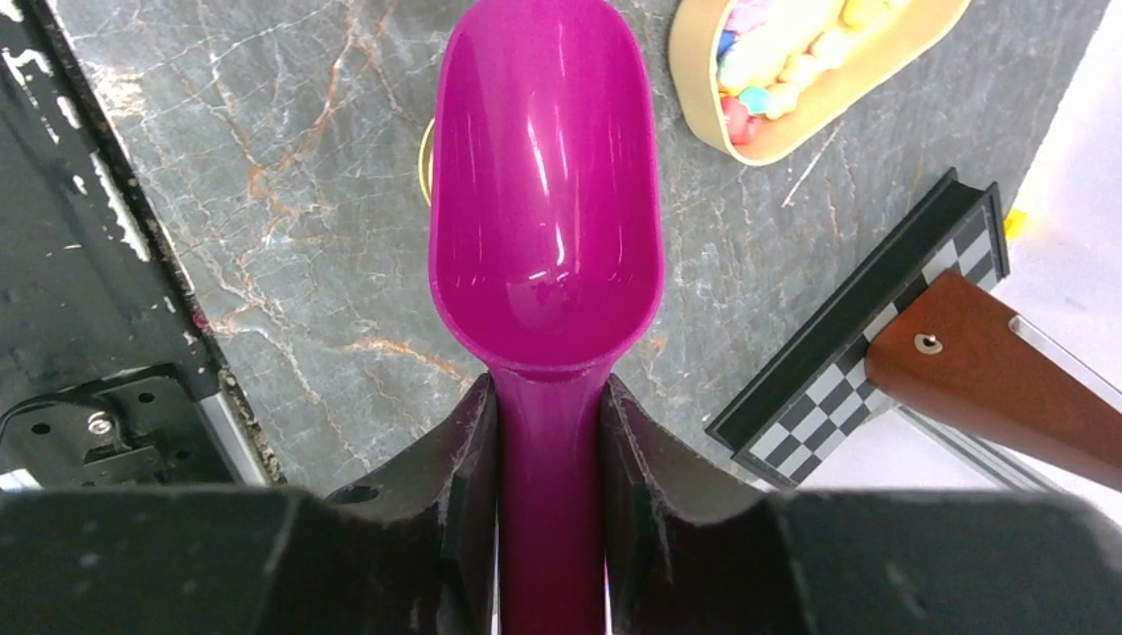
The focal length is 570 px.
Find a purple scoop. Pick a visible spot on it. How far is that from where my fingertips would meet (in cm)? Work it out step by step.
Where the fingertips would meet: at (552, 384), depth ≈ 15.0 cm
Purple scoop: at (547, 270), depth ≈ 15.6 cm
Forward = object depth − fingertip depth = 15.6 − 15.0 = 0.6 cm
Right of the fingertips ≈ -0.1 cm
Down from the fingertips ≈ -3.0 cm
Distance = √(forward² + right² + down²) = √(0.6² + (-0.1)² + (-3.0)²) = 3.1 cm
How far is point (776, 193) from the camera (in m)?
0.401
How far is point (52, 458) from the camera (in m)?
0.260
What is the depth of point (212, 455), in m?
0.299
